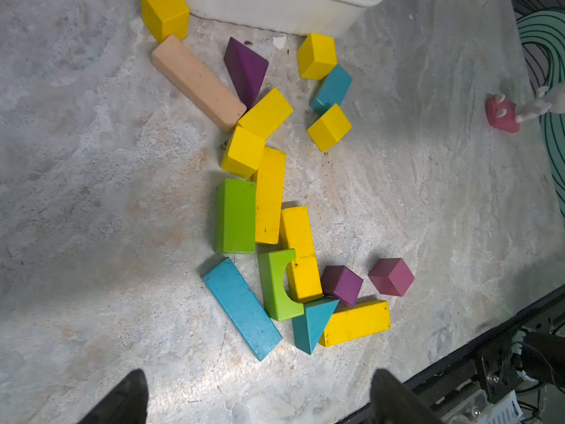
how far is the white tub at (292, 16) in front of gripper along the direction its pointing 10.5 inches
Relative to the gripper's current aim, how far over and up or down is the white tub? Right: 1.4 inches, then up: 6.1 inches
